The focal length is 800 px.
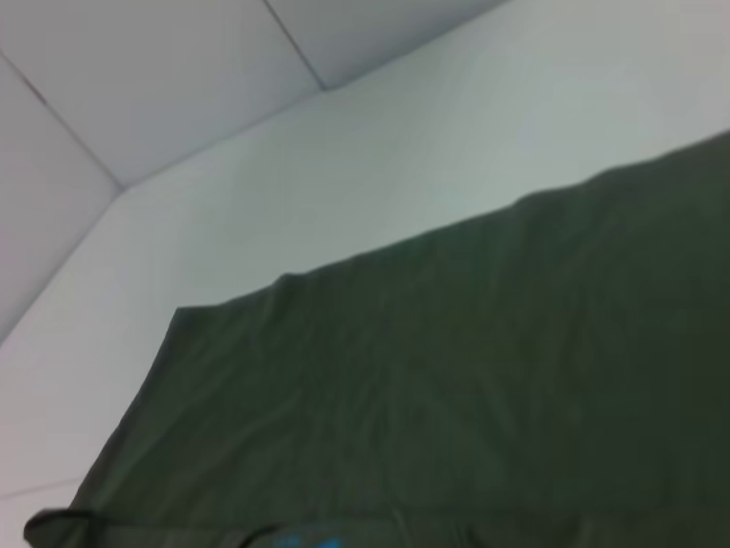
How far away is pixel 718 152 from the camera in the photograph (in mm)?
464

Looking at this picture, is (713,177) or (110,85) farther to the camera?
(110,85)

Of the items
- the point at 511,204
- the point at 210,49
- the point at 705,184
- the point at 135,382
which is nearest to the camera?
the point at 705,184

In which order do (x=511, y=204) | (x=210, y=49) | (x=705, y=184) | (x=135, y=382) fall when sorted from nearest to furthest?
(x=705, y=184) < (x=511, y=204) < (x=135, y=382) < (x=210, y=49)

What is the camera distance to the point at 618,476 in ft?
1.108

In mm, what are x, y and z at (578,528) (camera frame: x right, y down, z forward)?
(89, 106, 329)

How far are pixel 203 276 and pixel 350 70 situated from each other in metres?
0.345

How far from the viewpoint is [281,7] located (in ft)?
3.134

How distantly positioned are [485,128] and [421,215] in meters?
0.109

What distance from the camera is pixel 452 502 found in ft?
1.248

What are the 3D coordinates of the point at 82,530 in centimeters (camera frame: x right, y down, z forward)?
(-19.1, 17.4, 55.1)

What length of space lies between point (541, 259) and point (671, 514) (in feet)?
0.674

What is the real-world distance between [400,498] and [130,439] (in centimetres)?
29.5

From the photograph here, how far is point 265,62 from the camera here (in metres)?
1.014

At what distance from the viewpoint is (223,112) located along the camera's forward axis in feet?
3.567

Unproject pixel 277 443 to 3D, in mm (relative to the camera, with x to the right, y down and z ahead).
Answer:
(-55, 106, 504)

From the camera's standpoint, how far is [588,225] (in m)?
0.485

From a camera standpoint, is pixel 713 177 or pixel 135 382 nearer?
pixel 713 177

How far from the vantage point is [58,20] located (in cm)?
104.9

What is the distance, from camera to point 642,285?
0.418 meters

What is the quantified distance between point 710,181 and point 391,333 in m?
0.213

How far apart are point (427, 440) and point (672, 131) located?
10.19 inches
